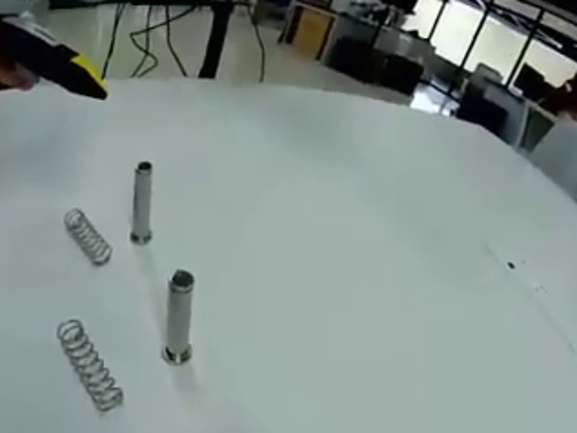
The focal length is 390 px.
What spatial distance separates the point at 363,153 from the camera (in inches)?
20.35

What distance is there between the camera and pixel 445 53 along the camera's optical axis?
5.065 m

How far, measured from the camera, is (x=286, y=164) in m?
0.419

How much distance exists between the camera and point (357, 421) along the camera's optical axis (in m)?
0.186

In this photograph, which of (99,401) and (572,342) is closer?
(99,401)

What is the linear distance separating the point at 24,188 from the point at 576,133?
48.41 inches

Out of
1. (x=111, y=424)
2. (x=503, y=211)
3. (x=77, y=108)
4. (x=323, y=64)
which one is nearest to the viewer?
(x=111, y=424)

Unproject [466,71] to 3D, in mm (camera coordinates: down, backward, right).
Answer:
(-2134, -4739, 2422)

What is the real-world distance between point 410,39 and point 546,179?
4.640m

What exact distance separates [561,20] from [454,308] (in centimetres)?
579.4

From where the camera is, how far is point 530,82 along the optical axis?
4.016m

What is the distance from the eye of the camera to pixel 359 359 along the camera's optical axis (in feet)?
0.735

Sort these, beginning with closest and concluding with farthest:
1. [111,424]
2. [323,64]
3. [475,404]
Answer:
[111,424] → [475,404] → [323,64]

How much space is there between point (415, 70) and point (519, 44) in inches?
62.87

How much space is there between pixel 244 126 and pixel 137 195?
0.870ft

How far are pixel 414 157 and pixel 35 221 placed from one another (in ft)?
1.668

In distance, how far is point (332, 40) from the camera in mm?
4715

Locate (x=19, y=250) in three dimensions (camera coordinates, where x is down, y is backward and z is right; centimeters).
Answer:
(1.4, -22.3, -18.9)

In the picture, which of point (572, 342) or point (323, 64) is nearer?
point (572, 342)

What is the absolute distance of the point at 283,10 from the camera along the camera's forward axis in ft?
16.669

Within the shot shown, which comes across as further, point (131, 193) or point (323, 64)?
point (323, 64)

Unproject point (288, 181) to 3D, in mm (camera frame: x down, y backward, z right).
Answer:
(-36, -390, 0)

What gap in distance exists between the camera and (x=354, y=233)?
340mm
